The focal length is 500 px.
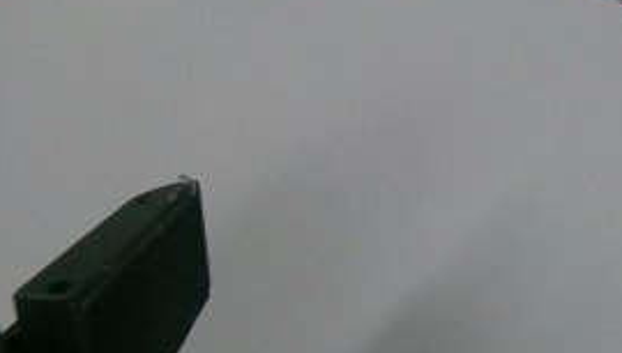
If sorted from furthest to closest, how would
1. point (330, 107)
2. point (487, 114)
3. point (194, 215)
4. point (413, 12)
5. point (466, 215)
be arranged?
point (413, 12) → point (330, 107) → point (487, 114) → point (466, 215) → point (194, 215)

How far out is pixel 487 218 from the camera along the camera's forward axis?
0.530 feet

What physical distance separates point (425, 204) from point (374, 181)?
0.070ft

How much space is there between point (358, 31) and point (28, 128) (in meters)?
0.161

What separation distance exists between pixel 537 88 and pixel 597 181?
0.155ft

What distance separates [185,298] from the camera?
0.088 metres

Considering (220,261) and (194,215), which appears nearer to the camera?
(194,215)

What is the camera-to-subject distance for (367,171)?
18.5cm

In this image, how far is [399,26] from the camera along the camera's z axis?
229mm

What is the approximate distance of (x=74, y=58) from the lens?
0.274m

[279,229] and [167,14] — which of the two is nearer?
[279,229]

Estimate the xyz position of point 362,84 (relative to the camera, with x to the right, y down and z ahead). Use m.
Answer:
(0.023, -0.040, 0.213)

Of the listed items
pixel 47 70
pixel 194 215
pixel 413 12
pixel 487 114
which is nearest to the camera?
pixel 194 215

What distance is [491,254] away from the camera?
15.4cm

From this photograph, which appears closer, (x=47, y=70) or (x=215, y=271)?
(x=215, y=271)

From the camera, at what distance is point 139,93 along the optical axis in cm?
24.5

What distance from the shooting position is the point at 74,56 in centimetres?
27.5

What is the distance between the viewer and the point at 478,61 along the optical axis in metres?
0.204

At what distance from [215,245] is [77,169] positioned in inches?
3.22

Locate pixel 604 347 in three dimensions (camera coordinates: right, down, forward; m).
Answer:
(0.081, 0.047, 0.130)

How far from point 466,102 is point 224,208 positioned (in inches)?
4.03

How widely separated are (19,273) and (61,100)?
9.4 centimetres

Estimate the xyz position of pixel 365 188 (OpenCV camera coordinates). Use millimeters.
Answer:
(20, 4, 181)
